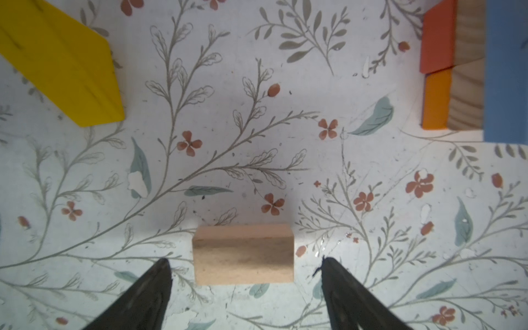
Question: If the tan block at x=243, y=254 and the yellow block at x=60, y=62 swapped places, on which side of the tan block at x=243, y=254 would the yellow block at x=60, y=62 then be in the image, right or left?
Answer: Right

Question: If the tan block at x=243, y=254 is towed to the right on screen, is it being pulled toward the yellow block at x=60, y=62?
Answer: No

